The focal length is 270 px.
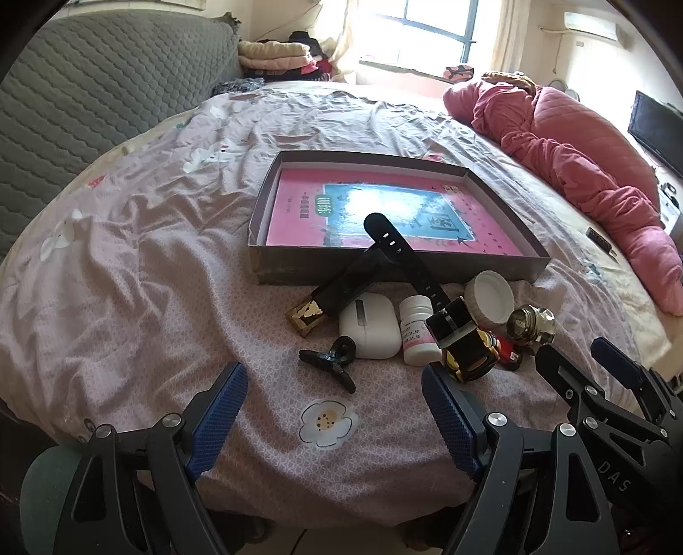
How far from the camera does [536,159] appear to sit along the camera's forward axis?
62.2 centimetres

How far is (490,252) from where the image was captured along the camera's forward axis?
0.873 ft

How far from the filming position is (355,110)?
0.697 metres

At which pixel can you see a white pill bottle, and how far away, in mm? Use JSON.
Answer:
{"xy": [417, 333], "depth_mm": 172}

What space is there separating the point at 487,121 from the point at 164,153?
1.028 meters

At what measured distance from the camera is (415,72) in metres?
2.169

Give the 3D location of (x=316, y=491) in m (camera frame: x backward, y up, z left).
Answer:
(-0.111, -0.117, 0.014)

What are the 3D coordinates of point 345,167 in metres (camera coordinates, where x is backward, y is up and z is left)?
(-0.370, 0.162, -0.006)

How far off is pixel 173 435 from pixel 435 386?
9.6 centimetres

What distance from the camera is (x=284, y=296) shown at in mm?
202

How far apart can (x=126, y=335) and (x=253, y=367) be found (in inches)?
4.52

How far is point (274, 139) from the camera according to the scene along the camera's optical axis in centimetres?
47.6

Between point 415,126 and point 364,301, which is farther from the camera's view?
point 415,126

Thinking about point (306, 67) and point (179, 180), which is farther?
point (306, 67)

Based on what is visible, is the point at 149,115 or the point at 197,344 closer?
the point at 197,344

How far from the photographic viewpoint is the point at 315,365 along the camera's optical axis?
0.529 feet

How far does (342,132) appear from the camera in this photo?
0.527 m

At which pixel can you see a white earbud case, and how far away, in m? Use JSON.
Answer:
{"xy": [370, 328], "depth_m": 0.179}

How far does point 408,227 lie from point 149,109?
98.7 cm

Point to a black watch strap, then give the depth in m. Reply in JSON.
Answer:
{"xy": [398, 253], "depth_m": 0.195}

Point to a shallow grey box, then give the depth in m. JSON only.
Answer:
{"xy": [299, 272], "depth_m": 0.205}

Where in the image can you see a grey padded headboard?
(83,106)

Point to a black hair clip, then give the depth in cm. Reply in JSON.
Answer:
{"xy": [331, 361], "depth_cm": 15.7}
